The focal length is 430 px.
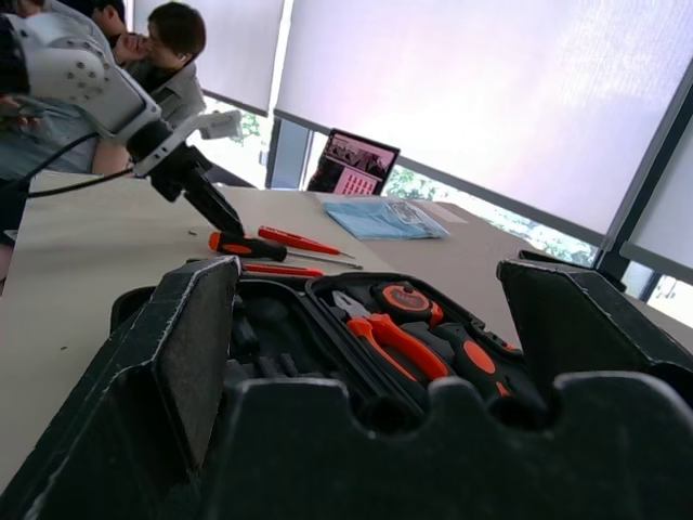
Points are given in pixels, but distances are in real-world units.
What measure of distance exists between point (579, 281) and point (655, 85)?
0.948m

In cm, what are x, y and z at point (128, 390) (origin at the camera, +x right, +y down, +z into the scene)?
(-2.9, 1.8, 5.7)

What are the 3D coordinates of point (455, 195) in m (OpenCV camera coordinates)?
(0.290, -0.160, 1.109)

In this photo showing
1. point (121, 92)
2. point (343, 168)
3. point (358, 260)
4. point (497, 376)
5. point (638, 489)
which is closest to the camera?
point (638, 489)

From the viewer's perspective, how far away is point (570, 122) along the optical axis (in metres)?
0.899

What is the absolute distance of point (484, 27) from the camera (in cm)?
103.5

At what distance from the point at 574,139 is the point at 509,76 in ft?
0.727

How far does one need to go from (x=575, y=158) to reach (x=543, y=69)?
0.700ft

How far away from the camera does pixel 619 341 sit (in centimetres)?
6.2

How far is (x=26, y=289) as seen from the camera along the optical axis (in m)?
0.332

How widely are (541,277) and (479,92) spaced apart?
1.091 meters

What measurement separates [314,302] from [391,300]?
0.250ft

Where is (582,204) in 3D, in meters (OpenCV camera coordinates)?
(0.499, -0.111, 0.892)

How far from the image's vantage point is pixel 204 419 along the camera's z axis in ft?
0.234

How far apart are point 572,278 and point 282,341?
0.257 metres

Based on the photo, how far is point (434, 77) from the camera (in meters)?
1.151

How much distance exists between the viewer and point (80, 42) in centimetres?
34.1

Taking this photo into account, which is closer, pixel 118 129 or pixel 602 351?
pixel 602 351

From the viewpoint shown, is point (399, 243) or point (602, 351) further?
point (399, 243)

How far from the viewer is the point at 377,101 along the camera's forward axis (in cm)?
132.6

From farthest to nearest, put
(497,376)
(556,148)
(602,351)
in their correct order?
(556,148)
(497,376)
(602,351)

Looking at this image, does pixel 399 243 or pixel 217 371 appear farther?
pixel 399 243

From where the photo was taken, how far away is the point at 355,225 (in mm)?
660
